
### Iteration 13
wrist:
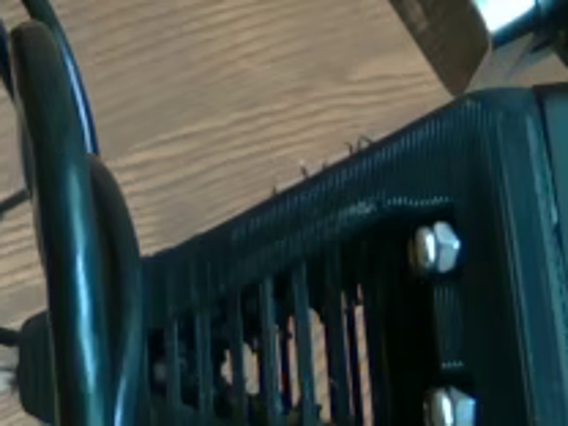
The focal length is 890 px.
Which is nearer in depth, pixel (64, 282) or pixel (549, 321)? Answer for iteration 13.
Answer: pixel (64, 282)

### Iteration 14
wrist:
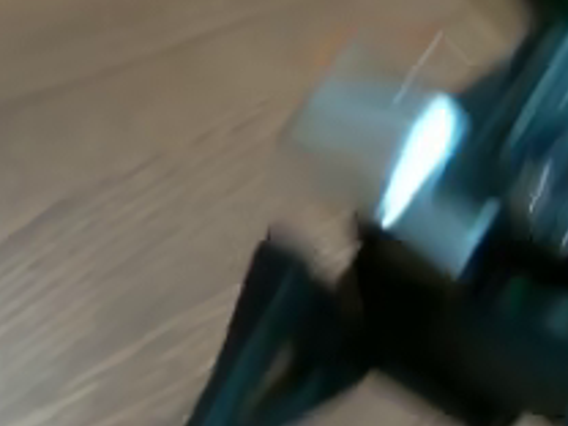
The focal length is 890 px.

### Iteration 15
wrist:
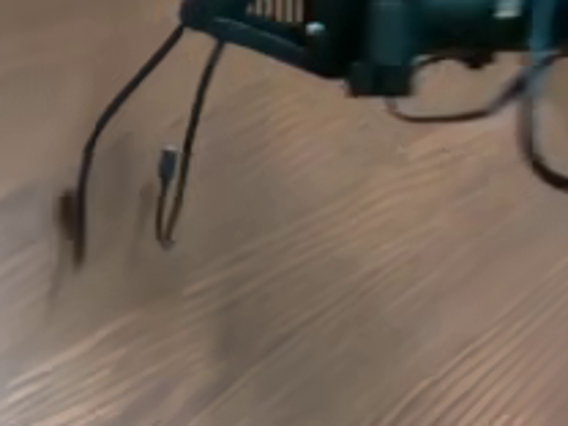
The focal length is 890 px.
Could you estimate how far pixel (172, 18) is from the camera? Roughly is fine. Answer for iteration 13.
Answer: 65 cm
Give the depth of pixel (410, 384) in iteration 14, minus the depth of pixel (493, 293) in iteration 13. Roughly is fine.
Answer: 17 cm

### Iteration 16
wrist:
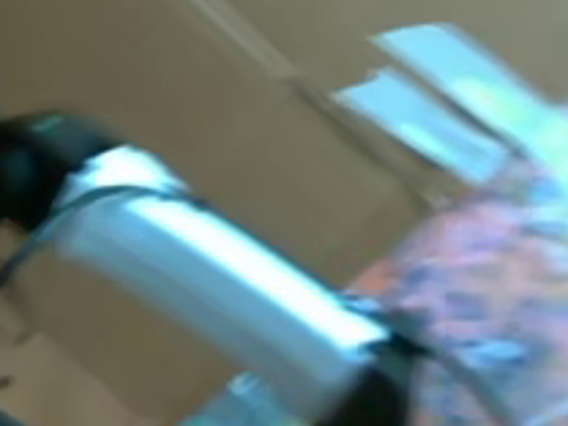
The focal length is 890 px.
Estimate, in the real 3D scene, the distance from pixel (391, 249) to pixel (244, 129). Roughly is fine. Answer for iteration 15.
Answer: 16 cm
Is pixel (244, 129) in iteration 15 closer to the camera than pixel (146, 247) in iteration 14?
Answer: nope

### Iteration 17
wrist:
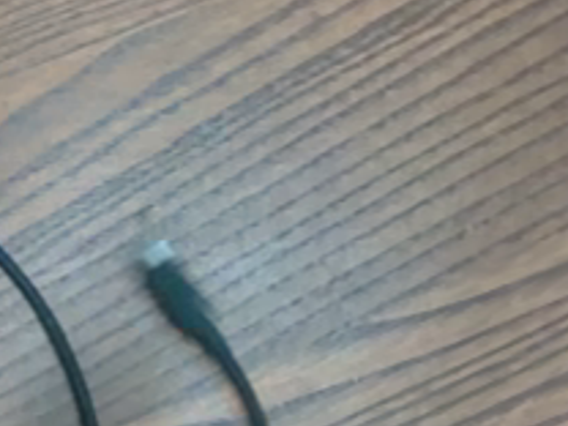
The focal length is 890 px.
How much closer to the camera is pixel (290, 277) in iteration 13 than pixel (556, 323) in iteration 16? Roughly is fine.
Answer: 94 cm
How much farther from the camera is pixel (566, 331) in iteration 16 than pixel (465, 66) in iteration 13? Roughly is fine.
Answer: 91 cm
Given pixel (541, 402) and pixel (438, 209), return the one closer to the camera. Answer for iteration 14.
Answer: pixel (438, 209)
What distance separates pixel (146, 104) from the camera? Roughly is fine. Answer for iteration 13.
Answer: 59 cm
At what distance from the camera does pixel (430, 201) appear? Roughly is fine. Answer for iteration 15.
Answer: 85 cm
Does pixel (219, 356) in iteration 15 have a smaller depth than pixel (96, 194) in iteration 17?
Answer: nope
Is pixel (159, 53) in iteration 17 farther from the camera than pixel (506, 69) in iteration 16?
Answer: nope
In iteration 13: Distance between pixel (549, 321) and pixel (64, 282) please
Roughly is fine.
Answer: 6 cm
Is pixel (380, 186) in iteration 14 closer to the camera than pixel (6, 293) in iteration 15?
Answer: yep
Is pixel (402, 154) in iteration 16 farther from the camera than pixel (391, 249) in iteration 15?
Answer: yep
